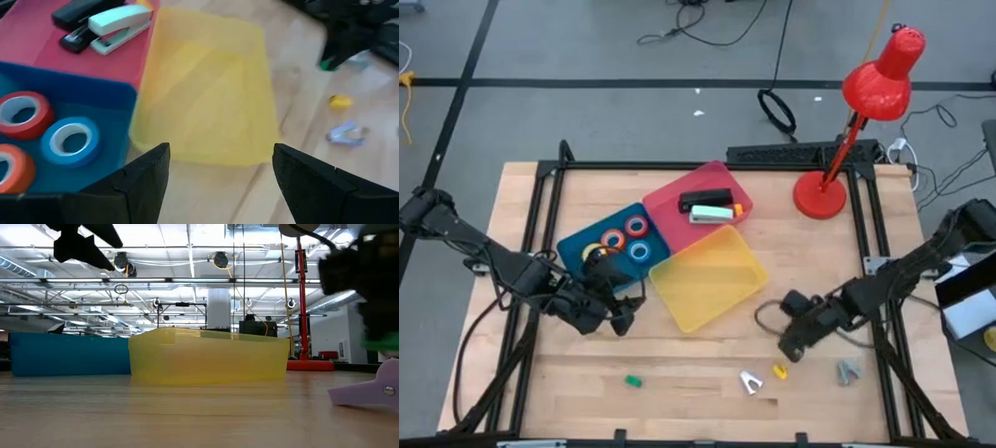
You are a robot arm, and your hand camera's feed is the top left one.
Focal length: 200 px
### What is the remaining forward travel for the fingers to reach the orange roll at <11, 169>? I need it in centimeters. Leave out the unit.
8.8

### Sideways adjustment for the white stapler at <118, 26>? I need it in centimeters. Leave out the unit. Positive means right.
-14.7

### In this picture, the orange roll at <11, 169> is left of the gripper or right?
left

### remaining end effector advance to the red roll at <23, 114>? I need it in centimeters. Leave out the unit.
15.5

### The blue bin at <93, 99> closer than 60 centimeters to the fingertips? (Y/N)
Y

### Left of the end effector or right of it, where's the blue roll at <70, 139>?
left

